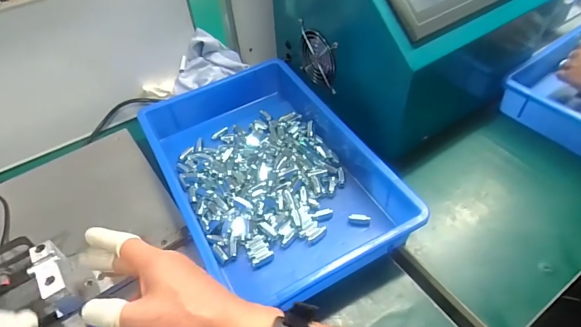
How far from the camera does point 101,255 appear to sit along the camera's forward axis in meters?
0.36

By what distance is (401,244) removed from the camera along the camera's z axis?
0.47 meters

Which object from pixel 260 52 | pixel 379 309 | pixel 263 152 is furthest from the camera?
pixel 260 52

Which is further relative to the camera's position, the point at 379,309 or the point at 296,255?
the point at 296,255

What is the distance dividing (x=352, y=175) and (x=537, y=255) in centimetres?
24.0

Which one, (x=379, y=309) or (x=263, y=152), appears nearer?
(x=379, y=309)

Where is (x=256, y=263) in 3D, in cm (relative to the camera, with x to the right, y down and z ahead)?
(-4.1, 11.9, 45.8)

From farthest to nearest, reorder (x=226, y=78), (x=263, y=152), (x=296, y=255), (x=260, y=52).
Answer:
1. (x=260, y=52)
2. (x=226, y=78)
3. (x=263, y=152)
4. (x=296, y=255)

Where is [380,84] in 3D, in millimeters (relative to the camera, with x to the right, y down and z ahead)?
(117, -103, 500)

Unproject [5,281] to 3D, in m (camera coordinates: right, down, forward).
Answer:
(-0.301, 0.124, 0.408)

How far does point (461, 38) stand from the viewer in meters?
0.47

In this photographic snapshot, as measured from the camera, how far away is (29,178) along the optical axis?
1.792ft

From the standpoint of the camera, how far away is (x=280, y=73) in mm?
633

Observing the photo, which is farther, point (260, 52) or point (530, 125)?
point (260, 52)

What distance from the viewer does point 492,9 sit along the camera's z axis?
19.49 inches

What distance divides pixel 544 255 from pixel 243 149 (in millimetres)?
402

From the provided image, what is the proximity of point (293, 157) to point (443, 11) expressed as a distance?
263 mm

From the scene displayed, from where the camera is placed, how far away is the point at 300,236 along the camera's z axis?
47.9 cm

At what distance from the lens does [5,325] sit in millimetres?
292

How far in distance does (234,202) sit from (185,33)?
0.30 m

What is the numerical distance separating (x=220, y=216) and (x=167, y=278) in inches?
6.82

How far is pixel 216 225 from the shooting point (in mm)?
483

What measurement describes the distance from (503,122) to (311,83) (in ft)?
1.01
